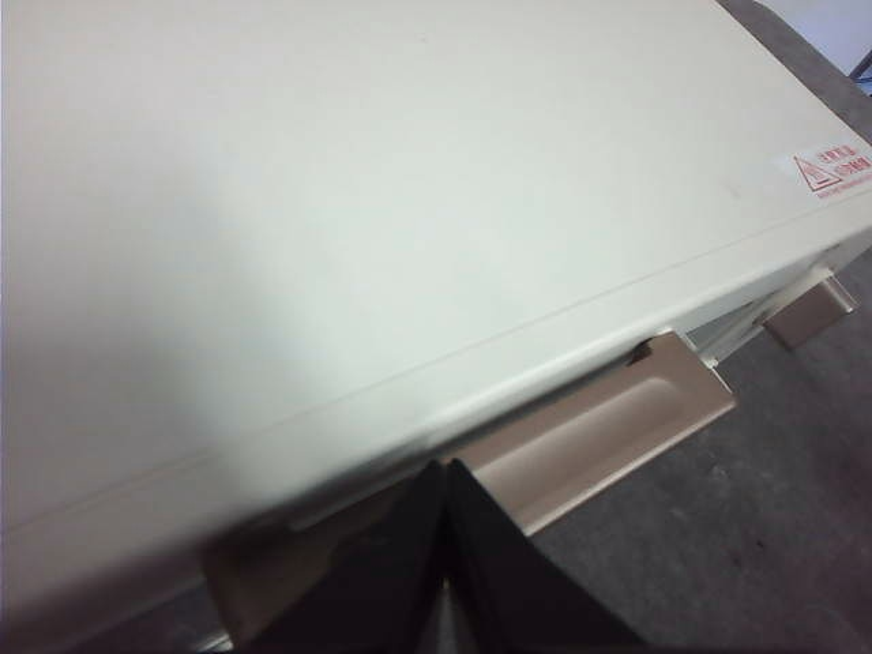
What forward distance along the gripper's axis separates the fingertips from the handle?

around 1.0 inches

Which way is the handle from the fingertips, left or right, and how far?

right: 1.3 inches

